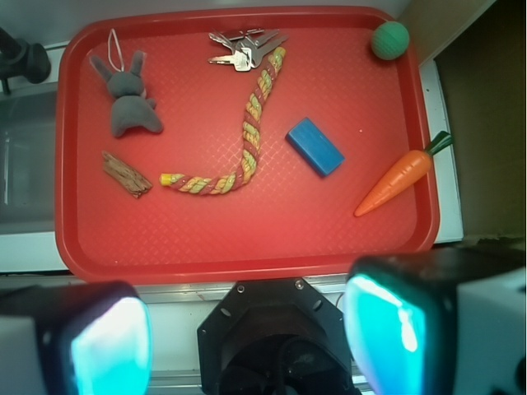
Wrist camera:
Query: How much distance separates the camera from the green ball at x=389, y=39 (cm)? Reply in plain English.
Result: Along the camera's viewing axis, the green ball at x=389, y=39 is 30.6 centimeters out.
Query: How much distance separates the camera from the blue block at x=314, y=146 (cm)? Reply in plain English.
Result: Along the camera's viewing axis, the blue block at x=314, y=146 is 31.1 centimeters out.
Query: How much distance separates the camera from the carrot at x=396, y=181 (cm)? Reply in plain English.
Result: Along the camera's viewing axis, the carrot at x=396, y=181 is 30.6 centimeters out.
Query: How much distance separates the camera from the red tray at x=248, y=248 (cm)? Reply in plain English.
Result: Along the camera's viewing axis, the red tray at x=248, y=248 is 31.4 centimeters out.
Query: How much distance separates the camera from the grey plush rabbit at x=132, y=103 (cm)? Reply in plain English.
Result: Along the camera's viewing axis, the grey plush rabbit at x=132, y=103 is 30.7 centimeters out.
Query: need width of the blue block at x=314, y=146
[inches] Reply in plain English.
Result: The width of the blue block at x=314, y=146 is 1.4 inches.
